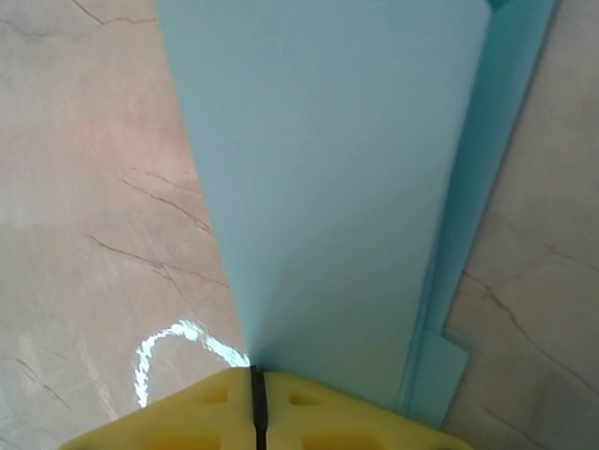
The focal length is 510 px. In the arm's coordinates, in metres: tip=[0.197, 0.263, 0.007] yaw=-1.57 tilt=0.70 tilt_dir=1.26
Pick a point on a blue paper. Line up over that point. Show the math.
Blue paper: at (326, 125)
Where the gripper would land: (269, 392)
Error right in the image ≈ 0.012 m
Error up in the image ≈ 0.050 m
Image right, in the arm's axes = (cos(yaw), sin(yaw)) = (cos(-1.57), sin(-1.57)) = (0.001, -1.000)
Image up, in the arm's axes = (-sin(yaw), cos(yaw)) = (1.000, 0.001)
Move = error right · image right + error up · image up = 0.012 · (0.001, -1.000) + 0.050 · (1.000, 0.001) = (0.050, -0.012) m
Goal = tip + move = (0.197, 0.263) + (0.050, -0.012) = (0.247, 0.251) m
Length of the move = √(0.050² + (-0.012)²) = 0.051 m
Lined up before the move (within 0.02 m)? 0.051 ≥ 0.02, so no
